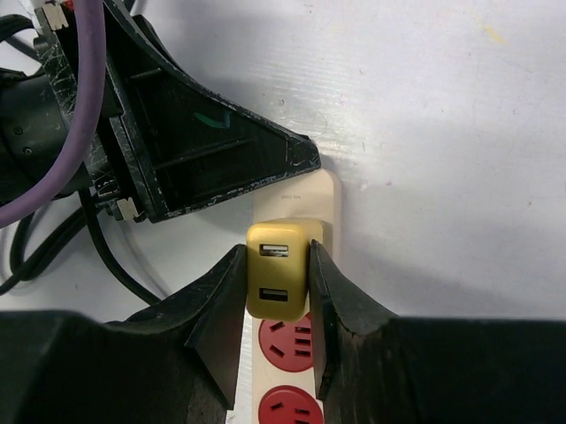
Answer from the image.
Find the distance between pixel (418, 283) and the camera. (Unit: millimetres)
187 mm.

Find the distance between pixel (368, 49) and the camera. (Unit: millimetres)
186 mm.

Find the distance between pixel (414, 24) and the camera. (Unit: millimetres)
180 mm.

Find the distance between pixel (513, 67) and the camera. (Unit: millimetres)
171 mm.

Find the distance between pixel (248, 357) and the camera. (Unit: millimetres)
211 mm.

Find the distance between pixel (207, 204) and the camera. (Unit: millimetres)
157 mm.

